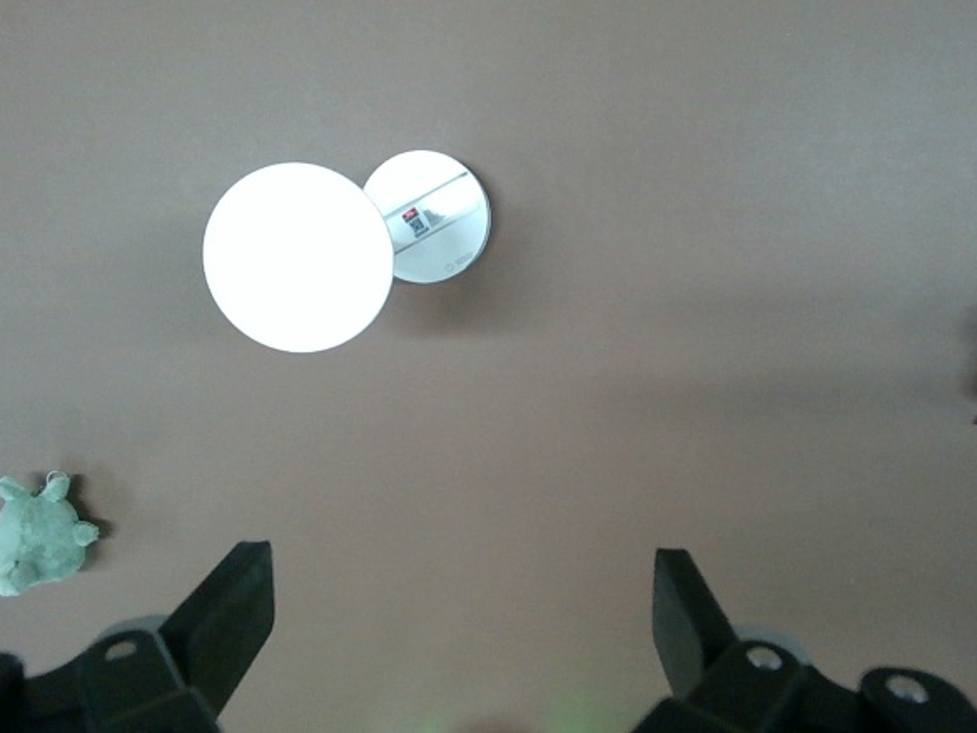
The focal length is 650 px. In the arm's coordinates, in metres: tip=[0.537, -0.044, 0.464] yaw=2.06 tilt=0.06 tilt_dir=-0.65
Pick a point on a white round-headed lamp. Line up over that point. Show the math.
White round-headed lamp: pixel (296, 242)
Going straight down, the gripper lands at: (521, 350)
Error right in the picture ~ -0.130 m
Error up in the picture ~ 0.098 m
Picture right, in the arm's axes = (cos(yaw), sin(yaw)) = (cos(2.06), sin(2.06)) = (-0.470, 0.883)
Picture up, in the arm's axes = (-sin(yaw), cos(yaw)) = (-0.883, -0.470)
Move = error right * picture right + error up * picture up = -0.130 * (-0.470, 0.883) + 0.098 * (-0.883, -0.470) = (-0.025, -0.161) m
Target = tip + move = (0.537, -0.044) + (-0.025, -0.161) = (0.512, -0.205) m
Length of the move = sqrt((-0.025)**2 + (-0.161)**2) = 0.163 m
Already lined up (within 0.02 m)? 0.163 >= 0.02, so no
